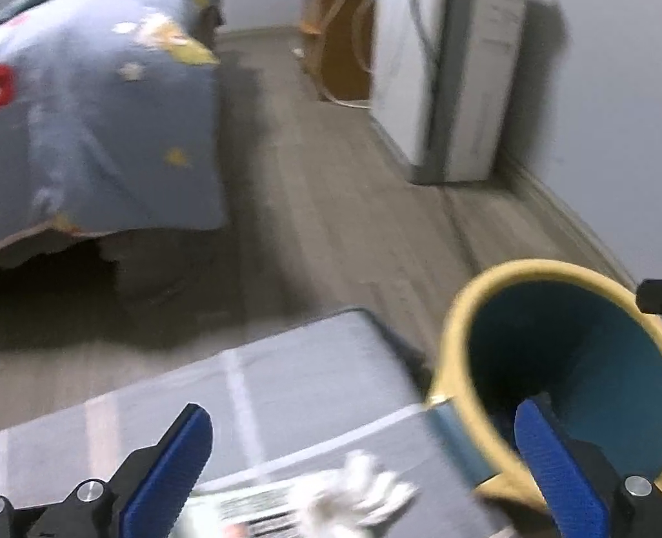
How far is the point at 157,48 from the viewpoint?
1.422ft

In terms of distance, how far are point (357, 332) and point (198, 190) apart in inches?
13.41

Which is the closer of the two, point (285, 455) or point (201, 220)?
point (285, 455)

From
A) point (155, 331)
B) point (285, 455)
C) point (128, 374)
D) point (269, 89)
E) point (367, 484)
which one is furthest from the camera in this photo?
point (269, 89)

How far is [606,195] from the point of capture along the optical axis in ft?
2.15

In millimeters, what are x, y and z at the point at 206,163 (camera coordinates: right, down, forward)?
(-175, -148, 525)

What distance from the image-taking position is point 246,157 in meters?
1.07

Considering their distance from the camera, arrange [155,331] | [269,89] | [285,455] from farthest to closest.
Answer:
1. [269,89]
2. [155,331]
3. [285,455]

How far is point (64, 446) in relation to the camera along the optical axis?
253mm

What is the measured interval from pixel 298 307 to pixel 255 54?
2.04 meters

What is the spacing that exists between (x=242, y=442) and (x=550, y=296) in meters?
0.33

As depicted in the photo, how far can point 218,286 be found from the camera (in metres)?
0.71

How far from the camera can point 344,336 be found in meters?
0.34

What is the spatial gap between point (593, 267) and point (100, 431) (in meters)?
0.88

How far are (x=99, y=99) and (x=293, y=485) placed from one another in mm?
506

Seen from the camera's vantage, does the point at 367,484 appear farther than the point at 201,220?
No

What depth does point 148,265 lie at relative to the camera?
63.3cm

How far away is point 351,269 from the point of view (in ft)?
2.43

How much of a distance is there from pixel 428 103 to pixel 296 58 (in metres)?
1.49

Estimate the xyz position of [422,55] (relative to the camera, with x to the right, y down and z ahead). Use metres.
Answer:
(0.190, -0.473, 0.767)

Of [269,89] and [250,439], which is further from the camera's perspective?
[269,89]

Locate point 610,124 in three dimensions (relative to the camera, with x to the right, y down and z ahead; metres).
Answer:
(0.540, -0.300, 0.605)

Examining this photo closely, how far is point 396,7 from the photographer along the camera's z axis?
0.82m
